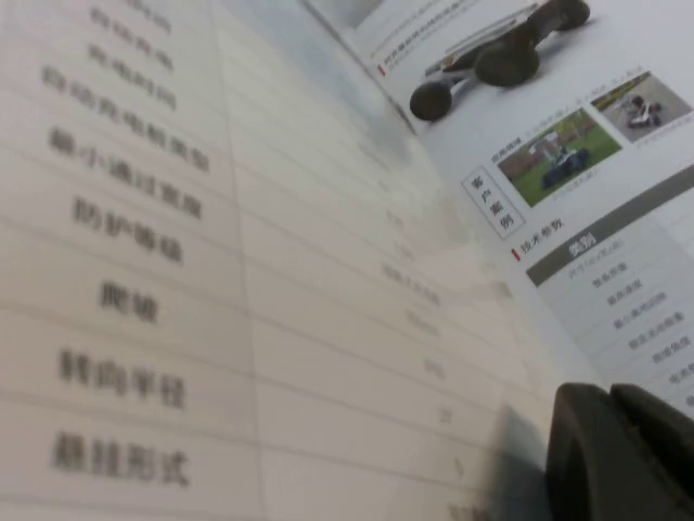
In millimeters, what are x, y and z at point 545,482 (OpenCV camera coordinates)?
(36, 38, 116)

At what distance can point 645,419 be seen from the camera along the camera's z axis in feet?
0.315

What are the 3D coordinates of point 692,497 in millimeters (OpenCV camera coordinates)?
(41, 27, 78)

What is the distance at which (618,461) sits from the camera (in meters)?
0.084

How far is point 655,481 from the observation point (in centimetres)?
7.9

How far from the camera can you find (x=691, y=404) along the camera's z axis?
0.197m

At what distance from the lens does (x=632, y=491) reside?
7.7 centimetres

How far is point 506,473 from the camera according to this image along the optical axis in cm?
11.4

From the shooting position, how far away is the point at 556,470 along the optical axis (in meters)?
0.110

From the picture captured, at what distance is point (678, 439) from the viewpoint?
3.54 inches
